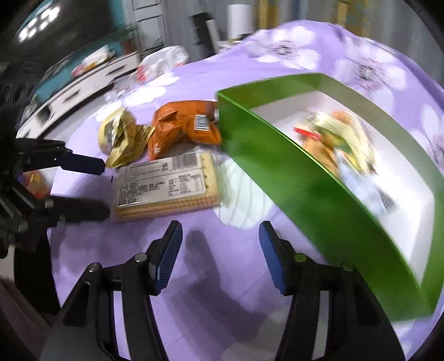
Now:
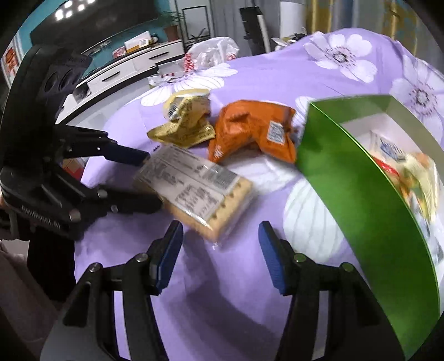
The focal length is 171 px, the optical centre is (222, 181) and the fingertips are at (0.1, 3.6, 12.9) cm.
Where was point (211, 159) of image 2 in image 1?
[152, 156]
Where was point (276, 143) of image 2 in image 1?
[202, 130]
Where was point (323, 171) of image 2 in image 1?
[244, 148]
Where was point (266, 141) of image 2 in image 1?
[194, 131]
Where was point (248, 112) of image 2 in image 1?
[176, 111]
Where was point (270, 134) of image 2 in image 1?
[196, 125]
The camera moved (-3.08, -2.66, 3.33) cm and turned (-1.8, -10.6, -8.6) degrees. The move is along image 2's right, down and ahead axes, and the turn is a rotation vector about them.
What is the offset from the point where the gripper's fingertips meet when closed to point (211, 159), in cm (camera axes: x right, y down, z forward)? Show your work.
Match in image 1: (152, 156)
Lens distortion: too large to triangulate
Depth ≈ 15.4 cm
Right of the camera = (x - centre x) · depth / focal length = (211 - 222) · 15.4 / 171 = -1.0 cm
Down from the camera = (y - centre y) · depth / focal length = (159 - 181) · 15.4 / 171 = -2.0 cm
From the fingertips = (right, down, depth) - fingertips = (-1.0, -2.0, 15.4) - (0.1, 3.6, 12.9) = (-1.1, -5.6, 2.5) cm
Would closing now pinch that exact spot? no
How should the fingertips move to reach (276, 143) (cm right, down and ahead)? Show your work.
Match in image 1: (202, 130)
Lens distortion: too large to triangulate
Depth ≈ 13.2 cm
Right of the camera ≈ 4.4 cm
Down from the camera ≈ -3.1 cm
From the fingertips = (right, down, depth) - fingertips = (4.4, -3.1, 13.2) - (0.1, 3.6, 12.9) = (4.3, -6.7, 0.3) cm
Would closing now pinch that exact spot? no
